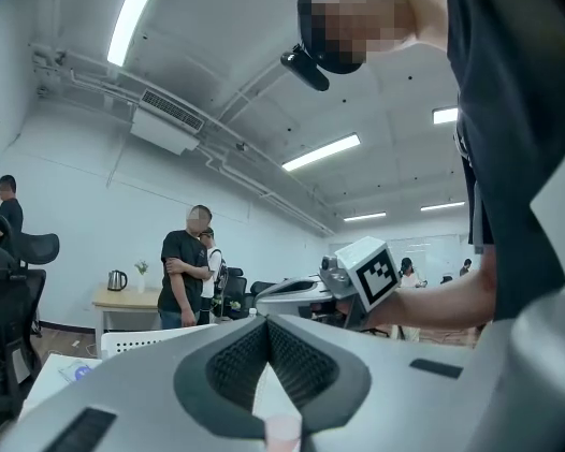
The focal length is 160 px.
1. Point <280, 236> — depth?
448 centimetres
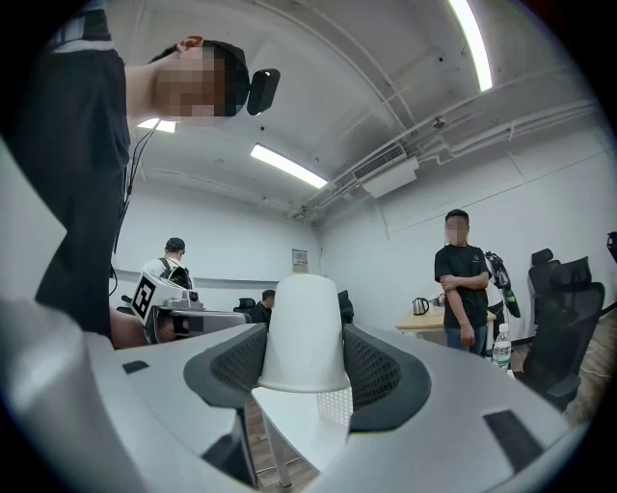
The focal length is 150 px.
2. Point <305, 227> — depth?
388 centimetres
